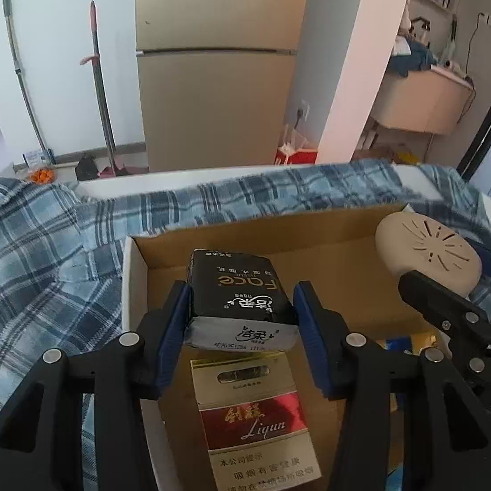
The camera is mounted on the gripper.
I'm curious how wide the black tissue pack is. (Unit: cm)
4.2 centimetres
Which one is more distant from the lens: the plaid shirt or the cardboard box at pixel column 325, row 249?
the cardboard box
